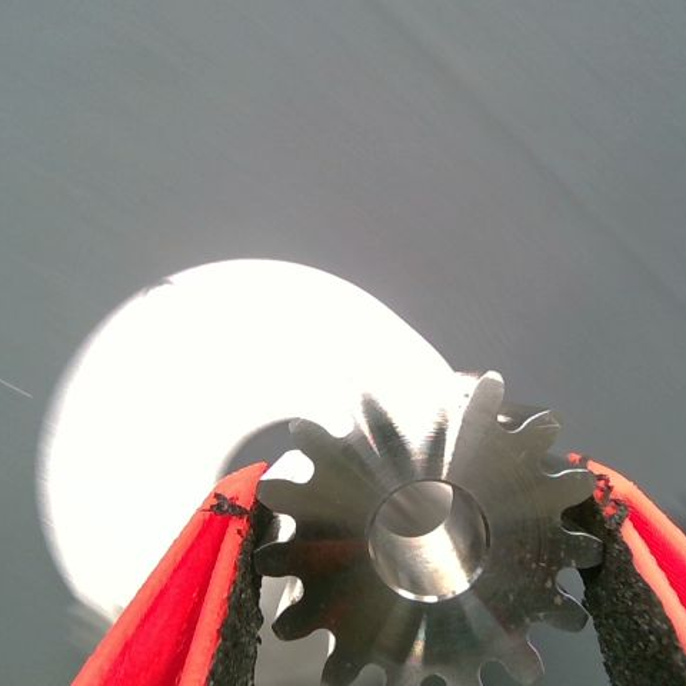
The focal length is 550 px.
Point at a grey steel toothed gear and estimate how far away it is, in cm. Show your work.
Location: (429, 546)
Endpoints: (274, 538), (562, 525)
Size in the image = √((562 − 274)² + (538 − 525)²) = 288 px
Actual size ≈ 4.1 cm
Distance = focal length × actual size ÷ size in the image = 550 × 4.1 ÷ 288 = 7.8 cm
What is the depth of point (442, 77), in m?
0.221
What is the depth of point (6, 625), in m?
0.169
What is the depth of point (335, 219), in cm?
20.7
